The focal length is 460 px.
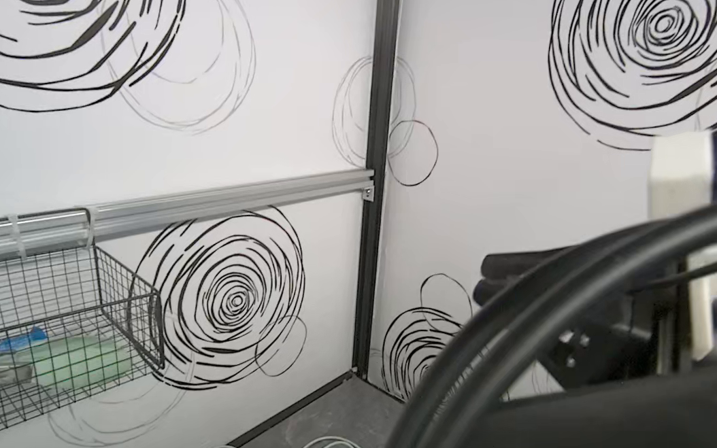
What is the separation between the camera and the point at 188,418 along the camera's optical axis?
2.440 feet

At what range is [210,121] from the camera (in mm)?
669

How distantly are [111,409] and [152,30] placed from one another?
484 mm

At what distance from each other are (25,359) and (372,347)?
0.73 meters

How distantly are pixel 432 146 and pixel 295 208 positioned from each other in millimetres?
272

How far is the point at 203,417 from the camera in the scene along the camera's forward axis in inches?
29.99

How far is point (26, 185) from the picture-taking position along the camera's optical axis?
1.721 ft

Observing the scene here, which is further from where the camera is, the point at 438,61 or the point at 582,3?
the point at 438,61

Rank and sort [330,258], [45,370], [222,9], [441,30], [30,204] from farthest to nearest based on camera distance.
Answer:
1. [330,258]
2. [441,30]
3. [222,9]
4. [30,204]
5. [45,370]

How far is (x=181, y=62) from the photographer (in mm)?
622

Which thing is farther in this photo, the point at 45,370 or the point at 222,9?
the point at 222,9

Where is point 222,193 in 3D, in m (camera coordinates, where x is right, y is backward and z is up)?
(-0.199, -0.689, 0.038)

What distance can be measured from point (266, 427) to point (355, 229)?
0.40 meters

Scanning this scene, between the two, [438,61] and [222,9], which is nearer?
[222,9]

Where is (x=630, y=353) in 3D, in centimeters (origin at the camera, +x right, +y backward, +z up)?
(12.9, -20.4, -5.7)

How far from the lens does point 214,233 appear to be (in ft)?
2.35

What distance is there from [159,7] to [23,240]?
0.30 m

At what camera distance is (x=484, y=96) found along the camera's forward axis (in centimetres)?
77.3

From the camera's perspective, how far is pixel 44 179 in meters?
0.54

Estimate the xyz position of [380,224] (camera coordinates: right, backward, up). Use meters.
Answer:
(0.049, -0.968, -0.007)

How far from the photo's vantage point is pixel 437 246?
0.88 meters

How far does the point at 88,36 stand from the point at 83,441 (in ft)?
1.62

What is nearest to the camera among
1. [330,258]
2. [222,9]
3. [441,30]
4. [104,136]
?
[104,136]
